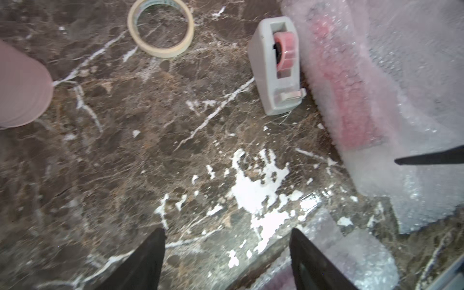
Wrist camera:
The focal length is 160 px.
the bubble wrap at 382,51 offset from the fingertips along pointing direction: 0.278 meters
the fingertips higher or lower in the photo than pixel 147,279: higher
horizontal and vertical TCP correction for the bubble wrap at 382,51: 0.289 meters right and 0.096 meters up
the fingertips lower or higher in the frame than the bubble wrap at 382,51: lower
